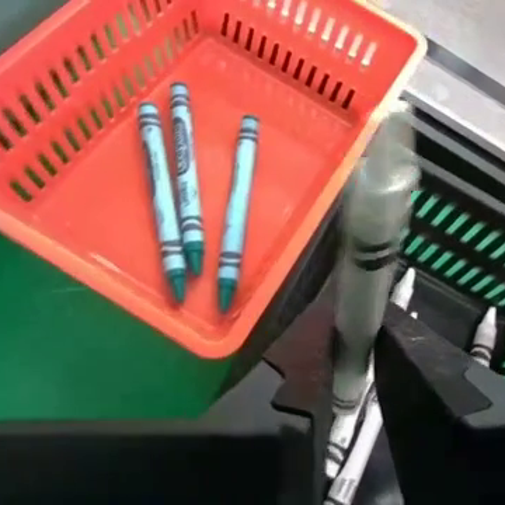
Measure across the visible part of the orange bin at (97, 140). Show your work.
Physical size ≈ 11.3 cm
Opposite edges: (38, 27), (329, 207)
Size in the image = √((329 - 38)² + (207 - 27)²) = 342 px
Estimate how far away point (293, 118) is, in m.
0.222
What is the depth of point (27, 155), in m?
0.165
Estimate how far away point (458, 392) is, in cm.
6.5
